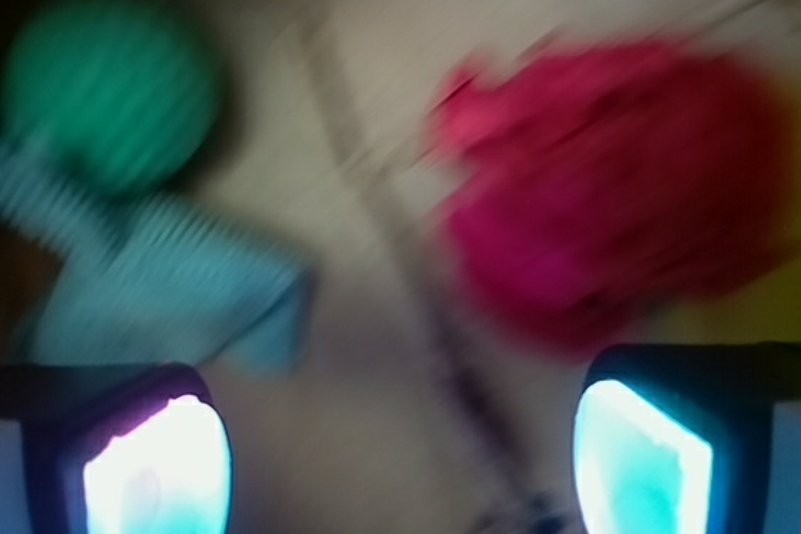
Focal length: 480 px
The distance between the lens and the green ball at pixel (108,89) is 92 mm.
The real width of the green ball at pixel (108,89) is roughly 43 mm.
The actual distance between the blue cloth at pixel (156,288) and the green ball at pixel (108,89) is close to 43 mm.
